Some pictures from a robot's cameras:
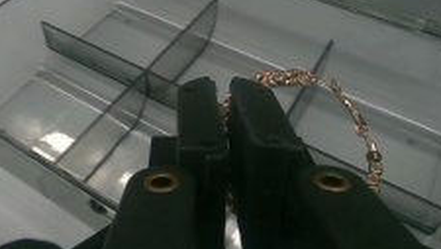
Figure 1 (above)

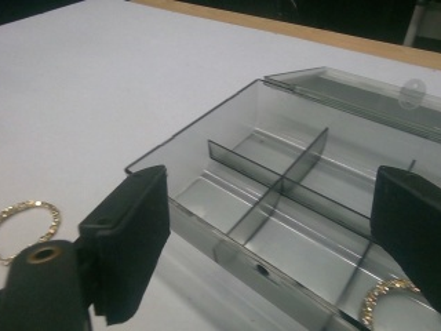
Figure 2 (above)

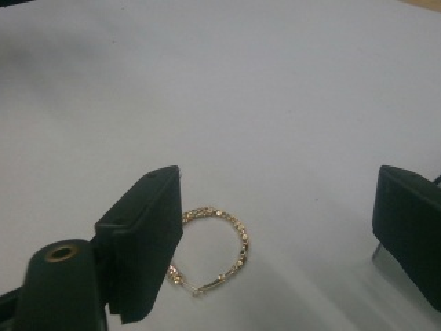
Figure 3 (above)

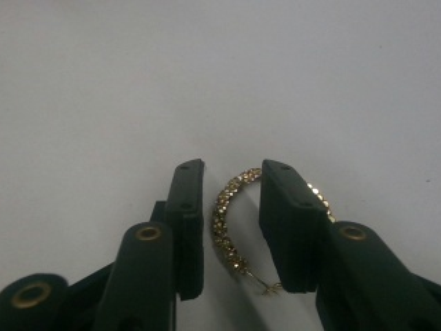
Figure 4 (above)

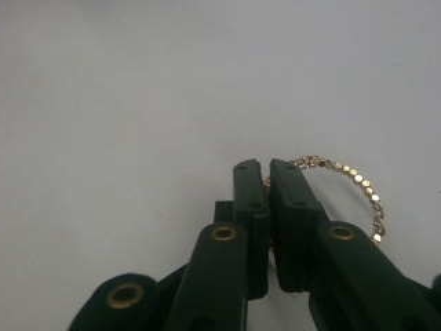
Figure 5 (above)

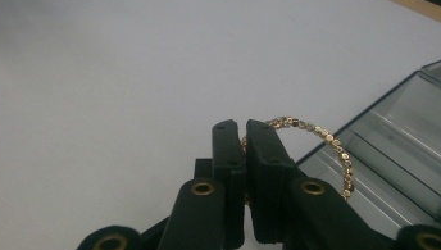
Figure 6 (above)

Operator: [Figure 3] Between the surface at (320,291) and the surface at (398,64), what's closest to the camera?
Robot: Closer: the surface at (320,291)
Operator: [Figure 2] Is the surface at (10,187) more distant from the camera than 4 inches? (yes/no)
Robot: Yes.
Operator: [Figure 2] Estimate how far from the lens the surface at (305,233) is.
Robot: Approximately 6.9 inches.
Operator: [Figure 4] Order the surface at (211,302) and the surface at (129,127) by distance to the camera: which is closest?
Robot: The nearer one is the surface at (211,302).
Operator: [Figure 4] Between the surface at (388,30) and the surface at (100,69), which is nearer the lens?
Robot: The surface at (100,69), I think.
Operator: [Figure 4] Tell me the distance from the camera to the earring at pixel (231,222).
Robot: Looks like 4.4 inches.
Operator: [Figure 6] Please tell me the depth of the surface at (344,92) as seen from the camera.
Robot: Estimated at 9.1 inches.
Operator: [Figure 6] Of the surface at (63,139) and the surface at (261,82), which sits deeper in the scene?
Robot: That's the surface at (261,82).
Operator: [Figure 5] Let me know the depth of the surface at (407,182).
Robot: Somewhere near 5.0 inches.
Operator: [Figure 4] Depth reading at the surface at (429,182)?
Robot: 5.0 inches, roughly.
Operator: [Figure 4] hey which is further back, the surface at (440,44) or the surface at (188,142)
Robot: Looks like the surface at (440,44).
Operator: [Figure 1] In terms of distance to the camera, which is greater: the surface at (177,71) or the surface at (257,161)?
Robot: The surface at (177,71), it's more distant.
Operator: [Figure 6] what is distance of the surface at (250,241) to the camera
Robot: The surface at (250,241) sits about 5.6 inches away.
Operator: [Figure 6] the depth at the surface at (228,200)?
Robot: The camera is 2.8 inches from the surface at (228,200).
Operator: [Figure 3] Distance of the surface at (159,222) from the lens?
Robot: Roughly 3.1 inches.
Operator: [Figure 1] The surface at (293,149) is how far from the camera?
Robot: About 2.9 inches.
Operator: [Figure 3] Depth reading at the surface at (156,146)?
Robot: The depth is 8.2 inches.
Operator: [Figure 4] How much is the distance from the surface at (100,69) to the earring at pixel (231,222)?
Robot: I'd say 4.0 inches.
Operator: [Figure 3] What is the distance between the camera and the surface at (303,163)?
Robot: That's 7.4 inches.
